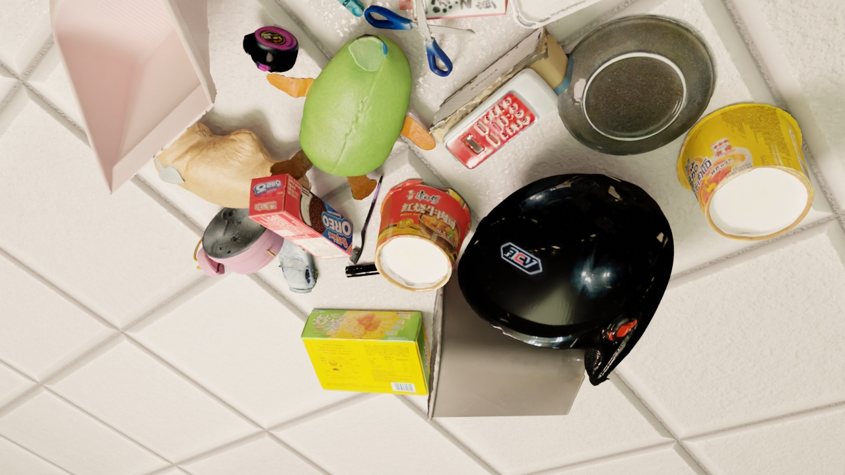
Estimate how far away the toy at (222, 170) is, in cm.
85.6
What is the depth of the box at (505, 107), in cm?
70.3
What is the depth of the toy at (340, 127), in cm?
76.0
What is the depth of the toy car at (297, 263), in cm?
99.4
